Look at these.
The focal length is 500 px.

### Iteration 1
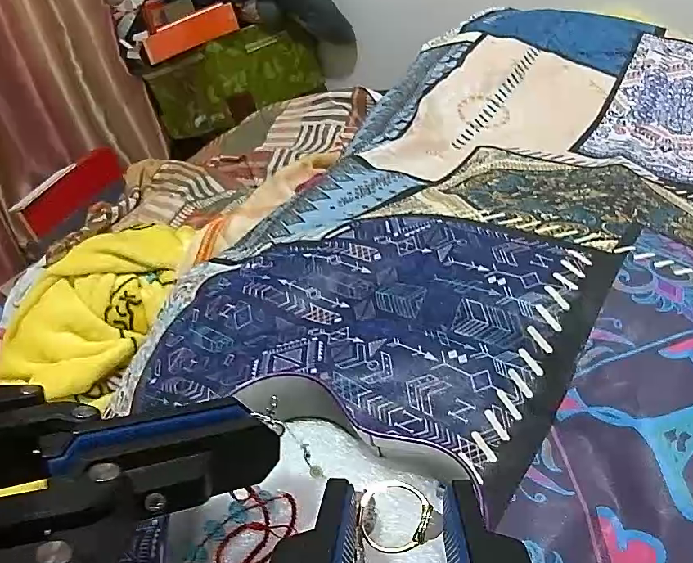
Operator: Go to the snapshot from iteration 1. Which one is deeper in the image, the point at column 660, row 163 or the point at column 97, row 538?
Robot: The point at column 660, row 163
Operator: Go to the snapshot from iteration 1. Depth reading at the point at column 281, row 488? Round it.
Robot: 0.15m

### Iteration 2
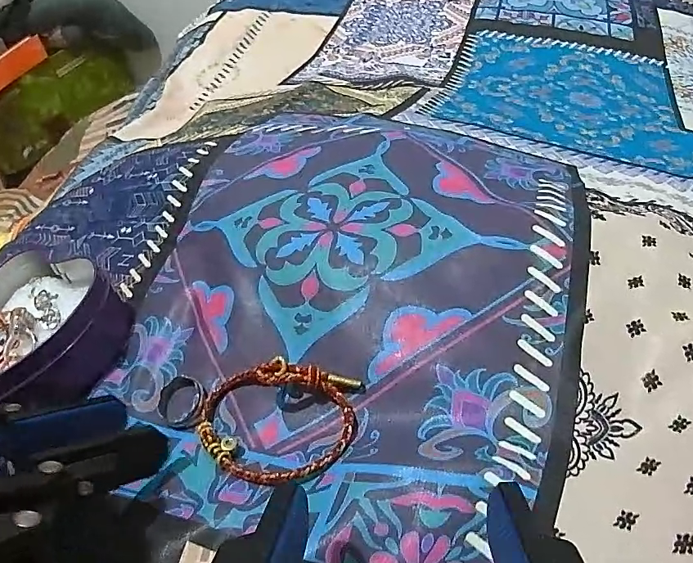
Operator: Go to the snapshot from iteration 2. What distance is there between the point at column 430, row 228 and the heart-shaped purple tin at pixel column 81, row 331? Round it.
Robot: 0.16m
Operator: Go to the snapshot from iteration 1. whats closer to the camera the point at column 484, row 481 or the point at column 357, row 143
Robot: The point at column 484, row 481
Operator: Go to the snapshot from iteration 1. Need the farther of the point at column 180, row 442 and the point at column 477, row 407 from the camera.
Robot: The point at column 477, row 407
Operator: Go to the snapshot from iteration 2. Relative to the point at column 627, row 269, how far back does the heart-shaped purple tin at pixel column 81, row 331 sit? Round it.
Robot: 0.03m
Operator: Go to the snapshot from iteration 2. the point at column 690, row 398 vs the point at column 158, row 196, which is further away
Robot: The point at column 158, row 196
